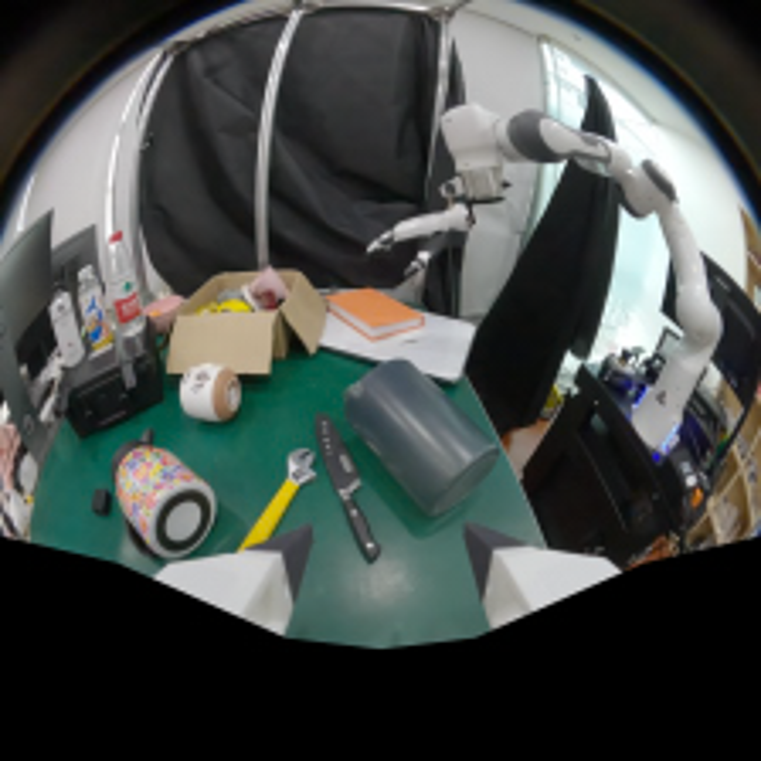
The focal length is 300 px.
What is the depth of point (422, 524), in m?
0.35
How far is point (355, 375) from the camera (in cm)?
59.4
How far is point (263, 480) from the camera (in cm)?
38.4
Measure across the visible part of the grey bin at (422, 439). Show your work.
Physical size ≈ 11.1 cm
Edges: (386, 464), (451, 400)
Size in pixels = sqrt((451 - 386)^2 + (464 - 400)^2) = 91 px
